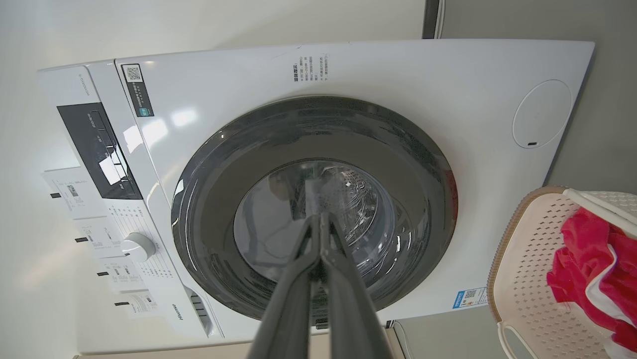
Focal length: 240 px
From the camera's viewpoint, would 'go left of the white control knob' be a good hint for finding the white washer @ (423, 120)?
no

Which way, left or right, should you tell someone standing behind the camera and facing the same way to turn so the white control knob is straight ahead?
left

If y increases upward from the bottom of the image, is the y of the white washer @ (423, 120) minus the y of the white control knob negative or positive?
positive

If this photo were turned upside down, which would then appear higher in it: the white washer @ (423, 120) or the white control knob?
the white control knob

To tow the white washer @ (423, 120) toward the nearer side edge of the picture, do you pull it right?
yes

